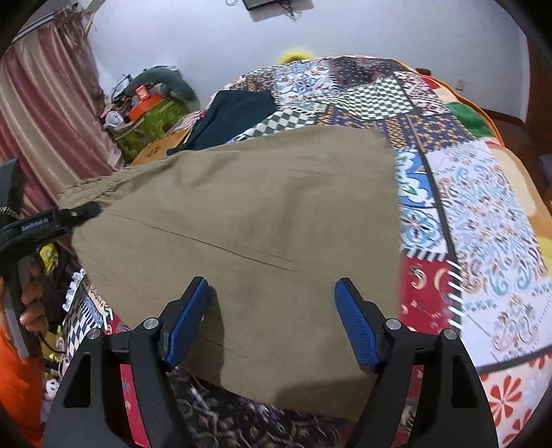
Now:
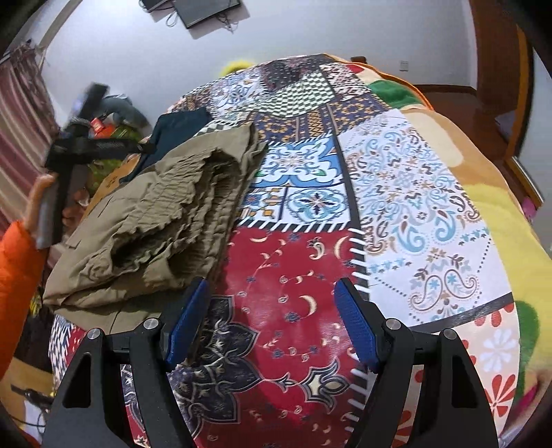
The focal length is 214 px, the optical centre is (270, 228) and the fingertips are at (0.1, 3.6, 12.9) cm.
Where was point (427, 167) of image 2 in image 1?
[511, 213]
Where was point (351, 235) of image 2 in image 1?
[449, 268]
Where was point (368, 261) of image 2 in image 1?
[464, 298]
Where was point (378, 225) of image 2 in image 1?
[471, 263]
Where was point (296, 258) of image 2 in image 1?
[400, 284]
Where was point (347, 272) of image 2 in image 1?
[445, 306]
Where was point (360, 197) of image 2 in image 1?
[453, 228]
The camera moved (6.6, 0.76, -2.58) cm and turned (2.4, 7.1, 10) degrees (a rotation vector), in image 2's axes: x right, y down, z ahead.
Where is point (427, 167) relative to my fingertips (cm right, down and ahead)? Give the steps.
In image 1: (511, 213)
Lens distortion: too large to triangulate
Estimated depth ≈ 15.5 cm
Right of the camera ≈ 14.8 cm
Down from the camera ≈ -5.7 cm
Offset = (right, down, depth) - fingertips = (14.8, -5.7, 15.5) - (0.1, 3.6, 12.9) = (14.7, -9.3, 2.6) cm
Between the fingers? no
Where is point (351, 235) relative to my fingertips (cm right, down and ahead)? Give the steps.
In image 1: (449, 268)
Lens distortion: too large to triangulate
Estimated depth ≈ 16.8 cm
Right of the camera ≈ 6.7 cm
Down from the camera ≈ 0.6 cm
Offset = (right, down, depth) - fingertips = (6.7, 0.6, 16.8) - (0.1, 3.6, 12.9) = (6.6, -3.0, 3.9) cm
Between the fingers? no
